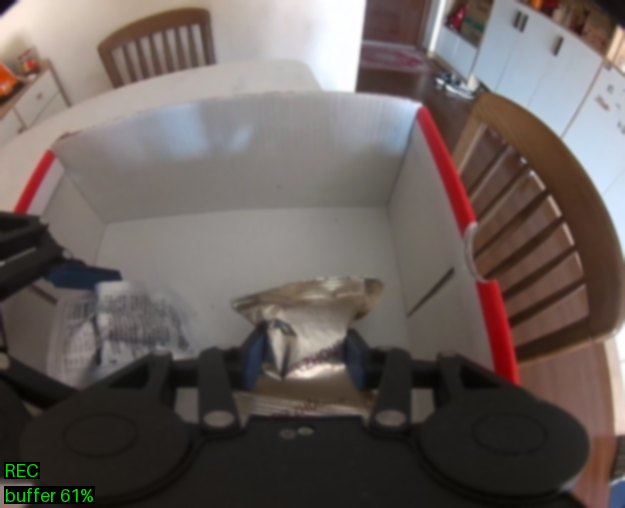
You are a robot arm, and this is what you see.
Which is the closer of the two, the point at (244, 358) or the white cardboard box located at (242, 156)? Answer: The point at (244, 358).
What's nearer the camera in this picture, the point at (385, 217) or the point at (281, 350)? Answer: The point at (281, 350).
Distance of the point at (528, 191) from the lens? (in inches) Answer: ~46.9 in.
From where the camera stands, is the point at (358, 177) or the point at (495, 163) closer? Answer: The point at (358, 177).
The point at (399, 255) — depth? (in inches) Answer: ~8.3 in.
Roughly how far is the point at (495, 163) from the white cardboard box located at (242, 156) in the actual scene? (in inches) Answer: ~18.4 in.
